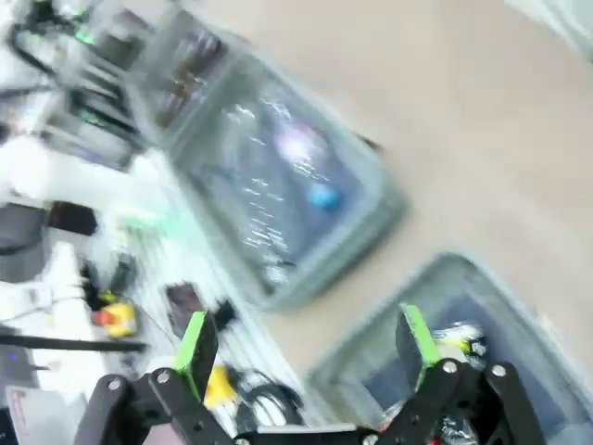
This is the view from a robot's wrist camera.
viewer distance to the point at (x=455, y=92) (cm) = 37.7
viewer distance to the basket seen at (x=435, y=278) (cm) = 33.6
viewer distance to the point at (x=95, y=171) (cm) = 70.2
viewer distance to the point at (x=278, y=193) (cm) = 47.4
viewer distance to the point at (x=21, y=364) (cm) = 85.4
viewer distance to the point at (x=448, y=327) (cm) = 32.8
